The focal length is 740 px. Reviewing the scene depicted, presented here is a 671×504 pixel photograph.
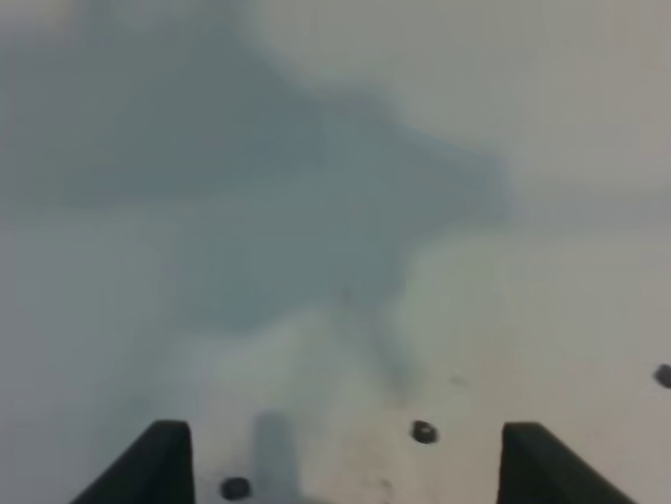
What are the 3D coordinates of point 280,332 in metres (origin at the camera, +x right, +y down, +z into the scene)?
(-0.018, 0.026, 0.237)

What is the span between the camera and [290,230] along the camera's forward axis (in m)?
0.242

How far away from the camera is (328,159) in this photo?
247mm

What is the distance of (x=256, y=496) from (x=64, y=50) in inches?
6.01

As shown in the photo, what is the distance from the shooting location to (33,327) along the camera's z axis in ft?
0.744

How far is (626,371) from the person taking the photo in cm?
24.7

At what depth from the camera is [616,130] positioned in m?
0.263

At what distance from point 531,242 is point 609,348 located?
0.141ft

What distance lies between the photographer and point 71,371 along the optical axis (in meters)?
0.226

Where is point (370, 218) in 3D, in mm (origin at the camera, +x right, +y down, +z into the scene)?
(12, -11, 246)

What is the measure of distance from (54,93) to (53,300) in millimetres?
65

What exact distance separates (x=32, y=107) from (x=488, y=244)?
0.153m

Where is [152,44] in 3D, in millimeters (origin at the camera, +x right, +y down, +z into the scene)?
(-60, -67, 244)

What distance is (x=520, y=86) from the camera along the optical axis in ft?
0.853

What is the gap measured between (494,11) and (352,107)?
0.062 metres

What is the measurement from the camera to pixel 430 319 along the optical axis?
24.4 centimetres

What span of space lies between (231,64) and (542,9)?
11.1 centimetres

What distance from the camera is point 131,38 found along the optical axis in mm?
244
